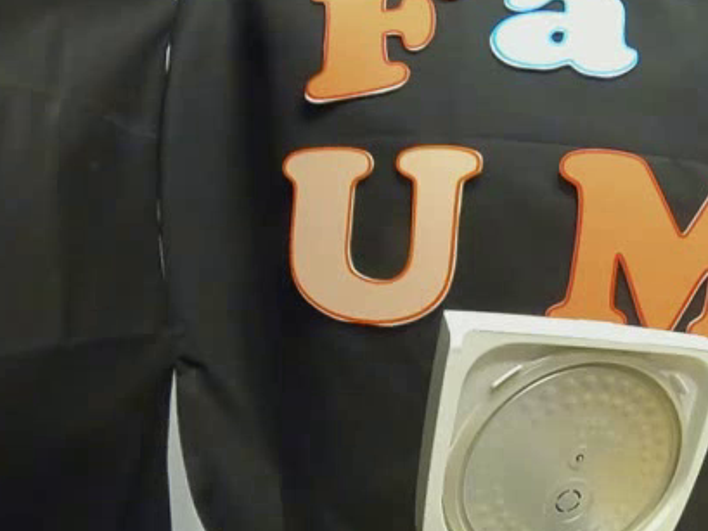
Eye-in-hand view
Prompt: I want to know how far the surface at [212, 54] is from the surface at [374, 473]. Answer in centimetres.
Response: Looks like 94.0 centimetres.

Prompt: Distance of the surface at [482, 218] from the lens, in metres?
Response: Roughly 0.804 metres.

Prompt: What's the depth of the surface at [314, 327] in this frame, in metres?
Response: Estimated at 0.912 metres.

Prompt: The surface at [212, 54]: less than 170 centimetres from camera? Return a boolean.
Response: True

